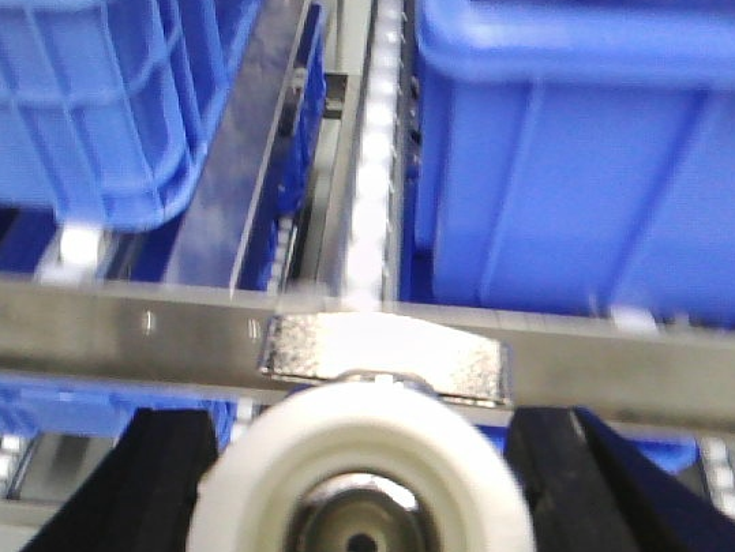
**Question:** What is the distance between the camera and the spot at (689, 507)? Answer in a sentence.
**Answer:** The spot at (689, 507) lies at roughly 80 mm from the camera.

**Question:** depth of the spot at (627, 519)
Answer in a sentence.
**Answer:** From where the picture was taken, the spot at (627, 519) is about 84 mm away.

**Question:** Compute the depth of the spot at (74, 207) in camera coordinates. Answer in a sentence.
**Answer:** From where the picture was taken, the spot at (74, 207) is about 364 mm away.

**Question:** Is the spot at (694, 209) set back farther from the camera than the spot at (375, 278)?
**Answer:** no

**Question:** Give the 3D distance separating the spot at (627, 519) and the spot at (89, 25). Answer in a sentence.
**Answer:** In the real scene, the spot at (627, 519) and the spot at (89, 25) are separated by 280 mm, point to point.

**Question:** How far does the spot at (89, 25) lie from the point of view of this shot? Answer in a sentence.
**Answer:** Measured from the camera, the spot at (89, 25) is 280 mm away.

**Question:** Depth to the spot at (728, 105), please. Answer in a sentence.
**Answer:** Relative to the camera, the spot at (728, 105) sits at a depth of 265 mm.

